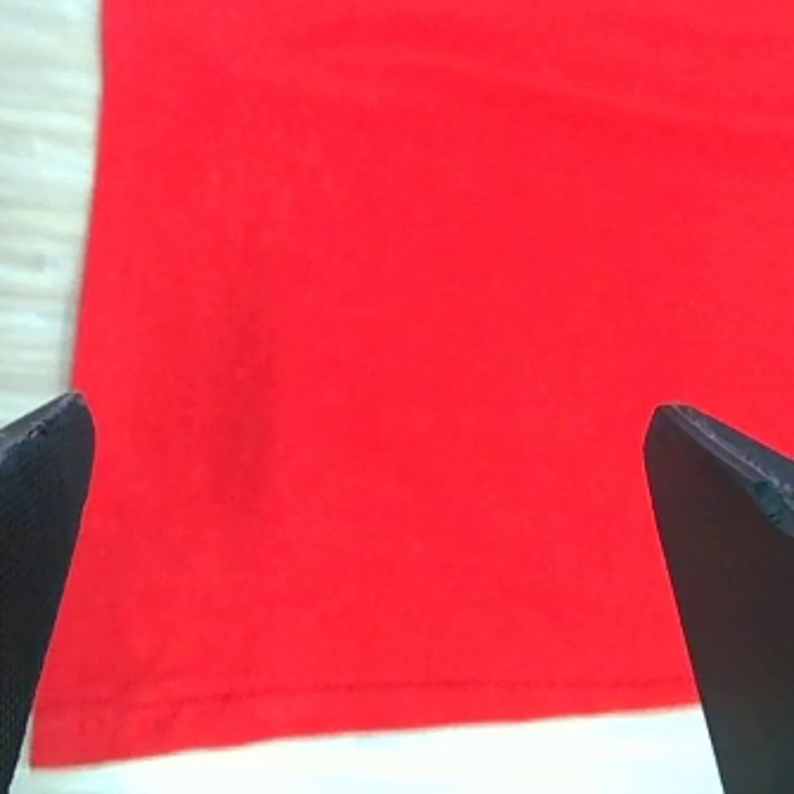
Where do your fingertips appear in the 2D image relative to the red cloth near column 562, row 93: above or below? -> Below.
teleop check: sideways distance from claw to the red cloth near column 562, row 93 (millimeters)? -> 82 mm to the right.
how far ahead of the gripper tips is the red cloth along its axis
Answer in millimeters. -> About 269 mm.
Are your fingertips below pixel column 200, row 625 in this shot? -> No.
